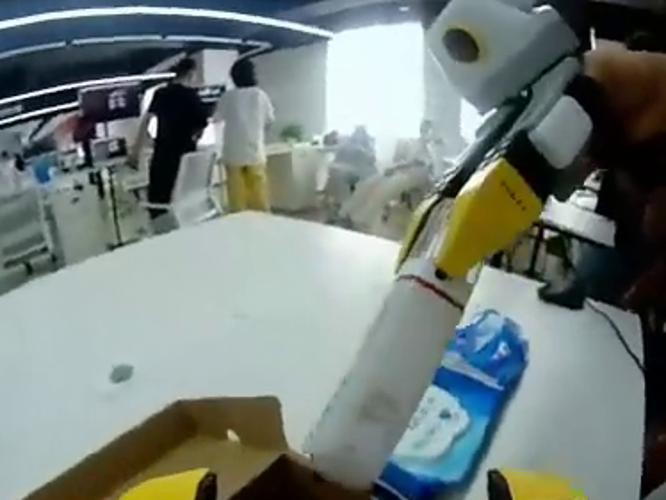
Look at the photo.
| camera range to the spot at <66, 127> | 4.6 m |
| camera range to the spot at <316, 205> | 4.6 m |
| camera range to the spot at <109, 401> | 0.4 m |
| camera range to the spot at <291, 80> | 5.5 m |
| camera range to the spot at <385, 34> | 4.7 m |
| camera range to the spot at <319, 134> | 5.4 m |
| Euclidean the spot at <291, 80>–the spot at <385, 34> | 1.6 m |
